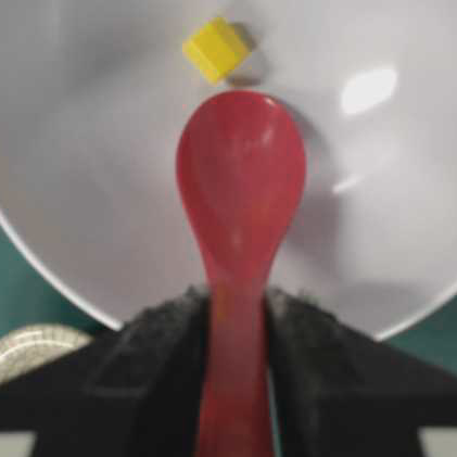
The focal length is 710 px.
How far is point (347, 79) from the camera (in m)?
0.215
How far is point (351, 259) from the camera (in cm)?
19.8
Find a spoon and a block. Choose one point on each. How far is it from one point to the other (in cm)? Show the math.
Spoon: at (241, 151), depth ≈ 19.0 cm
Block: at (216, 49), depth ≈ 20.5 cm
Difference across the image ≈ 3.3 cm
Depth difference = 20.5 - 19.0 = 1.5 cm
Straight-line distance = √(difference across the image² + depth difference²) = √(3.3² + 1.5²) = 3.6 cm
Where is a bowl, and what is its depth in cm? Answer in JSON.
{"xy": [429, 105], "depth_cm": 20.0}
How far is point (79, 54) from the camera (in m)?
0.198
